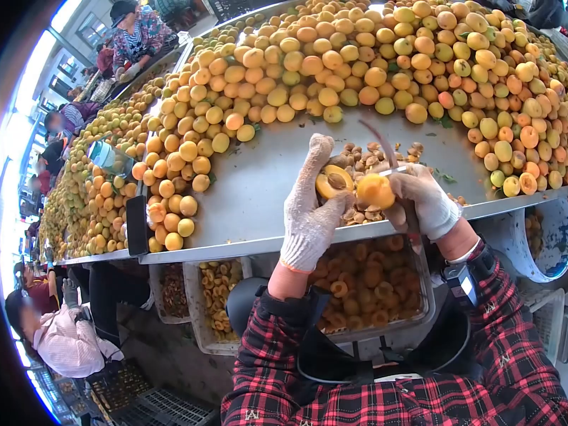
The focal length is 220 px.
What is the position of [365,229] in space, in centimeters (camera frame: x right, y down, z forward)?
(13.3, 2.7, 33.9)

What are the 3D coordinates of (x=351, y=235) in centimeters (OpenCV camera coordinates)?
(11.2, 3.8, 34.9)

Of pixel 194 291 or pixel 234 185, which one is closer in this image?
pixel 234 185

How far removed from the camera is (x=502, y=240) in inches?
15.70

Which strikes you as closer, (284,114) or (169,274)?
(284,114)

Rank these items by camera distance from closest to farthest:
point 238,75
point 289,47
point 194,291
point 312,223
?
point 312,223
point 289,47
point 238,75
point 194,291

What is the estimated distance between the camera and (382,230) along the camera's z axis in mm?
330

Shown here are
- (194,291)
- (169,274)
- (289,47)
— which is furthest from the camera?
(169,274)

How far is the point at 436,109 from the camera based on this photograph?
36.9 cm

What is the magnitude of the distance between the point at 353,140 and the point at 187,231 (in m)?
0.444

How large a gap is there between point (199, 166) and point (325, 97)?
0.349 metres

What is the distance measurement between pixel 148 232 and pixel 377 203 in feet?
1.888

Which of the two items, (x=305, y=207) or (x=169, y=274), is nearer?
(x=305, y=207)

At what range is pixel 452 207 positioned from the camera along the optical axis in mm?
208

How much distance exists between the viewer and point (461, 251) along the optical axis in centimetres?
20.9

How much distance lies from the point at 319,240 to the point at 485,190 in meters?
0.407

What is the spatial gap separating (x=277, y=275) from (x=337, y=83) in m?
0.437

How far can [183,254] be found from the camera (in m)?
0.456

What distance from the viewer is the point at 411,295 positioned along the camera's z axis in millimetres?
463

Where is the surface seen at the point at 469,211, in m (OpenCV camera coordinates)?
(0.324, -0.006, 0.284)

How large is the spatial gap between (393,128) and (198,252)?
512mm

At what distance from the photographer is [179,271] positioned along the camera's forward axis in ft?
3.152

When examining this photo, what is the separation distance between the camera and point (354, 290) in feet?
1.743
